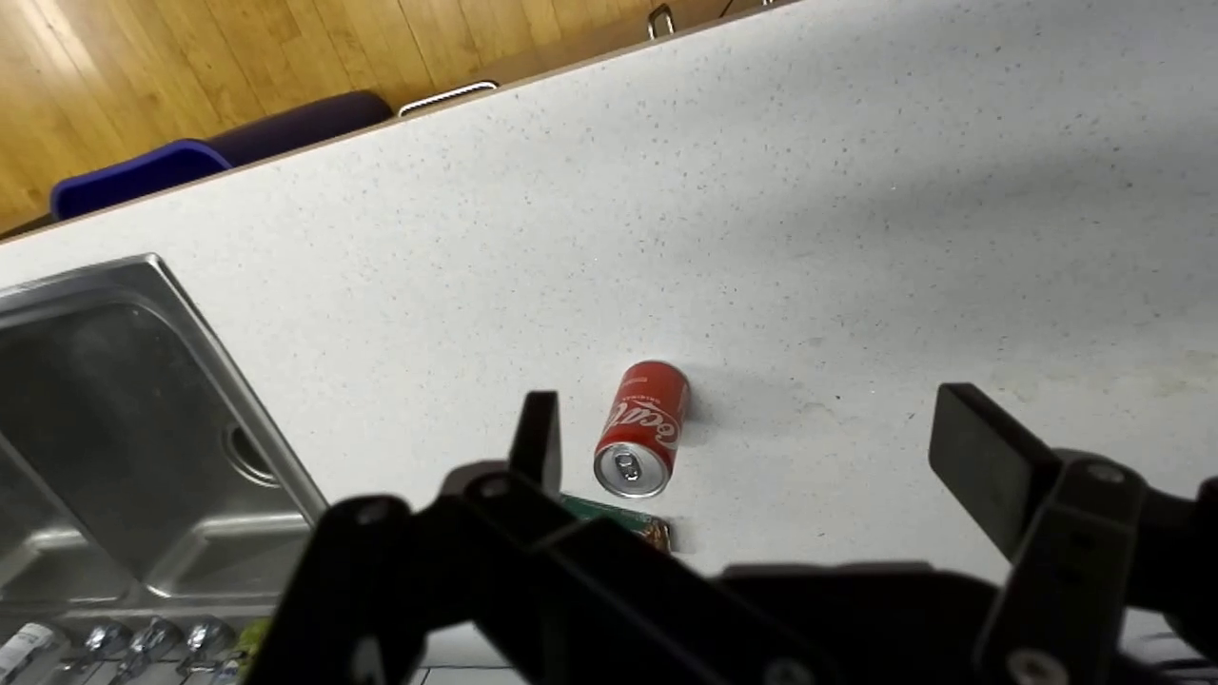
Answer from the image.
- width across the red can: 5.4 cm
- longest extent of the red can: 11.0 cm
